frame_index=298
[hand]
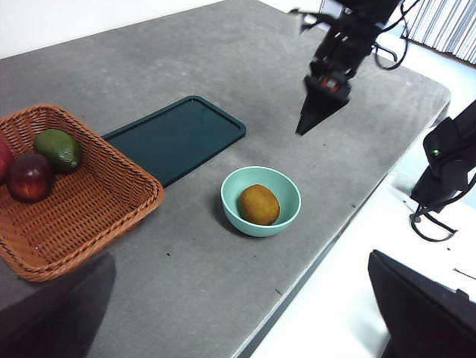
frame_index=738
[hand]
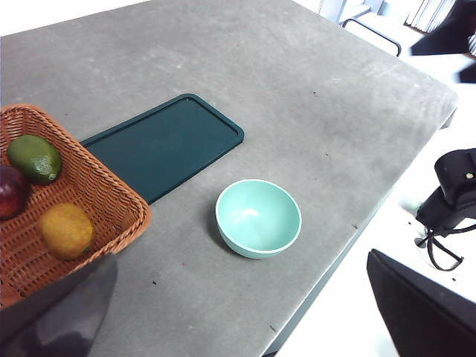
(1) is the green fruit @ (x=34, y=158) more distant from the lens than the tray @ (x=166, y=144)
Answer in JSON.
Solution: {"result": false}
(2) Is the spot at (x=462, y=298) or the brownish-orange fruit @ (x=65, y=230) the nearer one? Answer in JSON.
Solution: {"result": "spot at (x=462, y=298)"}
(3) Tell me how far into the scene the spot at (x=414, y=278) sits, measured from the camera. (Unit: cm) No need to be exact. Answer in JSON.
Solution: {"result_cm": 10}
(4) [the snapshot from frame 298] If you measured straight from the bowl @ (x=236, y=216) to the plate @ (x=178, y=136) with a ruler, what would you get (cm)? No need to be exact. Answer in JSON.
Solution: {"result_cm": 24}
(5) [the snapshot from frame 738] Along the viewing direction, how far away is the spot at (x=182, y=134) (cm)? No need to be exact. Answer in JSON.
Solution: {"result_cm": 61}
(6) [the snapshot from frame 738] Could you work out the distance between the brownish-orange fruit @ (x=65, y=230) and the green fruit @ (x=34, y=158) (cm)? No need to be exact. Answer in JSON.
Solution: {"result_cm": 12}
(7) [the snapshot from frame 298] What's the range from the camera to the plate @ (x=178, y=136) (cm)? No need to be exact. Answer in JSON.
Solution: {"result_cm": 65}
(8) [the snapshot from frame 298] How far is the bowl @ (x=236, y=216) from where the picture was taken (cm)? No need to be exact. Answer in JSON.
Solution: {"result_cm": 48}
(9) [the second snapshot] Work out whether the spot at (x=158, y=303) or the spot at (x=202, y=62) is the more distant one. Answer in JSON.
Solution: {"result": "spot at (x=202, y=62)"}
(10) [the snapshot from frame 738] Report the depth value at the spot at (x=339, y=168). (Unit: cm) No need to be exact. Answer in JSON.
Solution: {"result_cm": 63}
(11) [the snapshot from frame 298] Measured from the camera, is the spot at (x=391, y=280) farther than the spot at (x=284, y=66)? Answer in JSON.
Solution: {"result": false}
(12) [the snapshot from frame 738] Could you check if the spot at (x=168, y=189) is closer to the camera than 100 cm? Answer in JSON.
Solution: {"result": true}
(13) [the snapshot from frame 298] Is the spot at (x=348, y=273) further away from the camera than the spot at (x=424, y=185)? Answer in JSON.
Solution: {"result": false}
